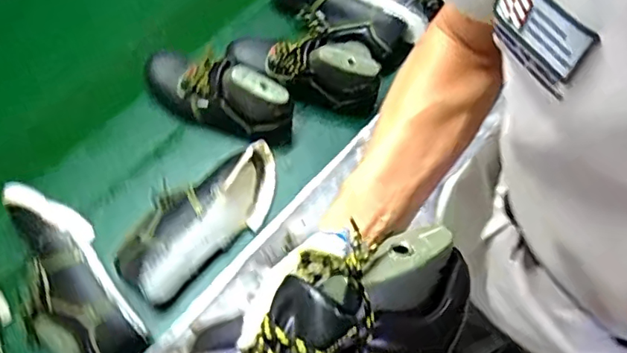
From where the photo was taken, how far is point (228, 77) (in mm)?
895

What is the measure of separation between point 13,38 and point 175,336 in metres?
0.74

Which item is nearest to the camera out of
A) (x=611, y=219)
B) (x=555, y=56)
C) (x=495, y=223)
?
(x=555, y=56)

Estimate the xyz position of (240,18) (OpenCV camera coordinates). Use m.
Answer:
(-0.144, -0.314, 1.086)

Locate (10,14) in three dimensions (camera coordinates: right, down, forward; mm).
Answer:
(-606, -323, 1092)

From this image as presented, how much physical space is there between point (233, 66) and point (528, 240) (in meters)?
0.57

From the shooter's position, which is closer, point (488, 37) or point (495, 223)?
point (488, 37)

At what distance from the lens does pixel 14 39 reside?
1.11 m

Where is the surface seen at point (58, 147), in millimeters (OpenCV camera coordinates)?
(-542, -61, 1162)

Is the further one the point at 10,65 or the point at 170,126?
the point at 10,65

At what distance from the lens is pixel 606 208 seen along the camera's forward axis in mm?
327

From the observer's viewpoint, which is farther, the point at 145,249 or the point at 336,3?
the point at 336,3

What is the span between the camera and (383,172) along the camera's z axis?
18.62 inches

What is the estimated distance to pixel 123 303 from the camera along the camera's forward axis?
766mm

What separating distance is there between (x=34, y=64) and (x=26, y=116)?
4.41 inches

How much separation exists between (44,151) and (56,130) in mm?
52

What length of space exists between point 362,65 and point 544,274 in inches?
20.62

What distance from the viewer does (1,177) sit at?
113.1cm

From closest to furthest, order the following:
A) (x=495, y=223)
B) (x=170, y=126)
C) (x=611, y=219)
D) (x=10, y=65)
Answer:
(x=611, y=219), (x=495, y=223), (x=170, y=126), (x=10, y=65)

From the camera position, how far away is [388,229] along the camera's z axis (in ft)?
1.55

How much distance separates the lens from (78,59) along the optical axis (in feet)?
3.65

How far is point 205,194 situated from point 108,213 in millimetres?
180

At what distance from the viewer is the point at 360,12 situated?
3.229 ft
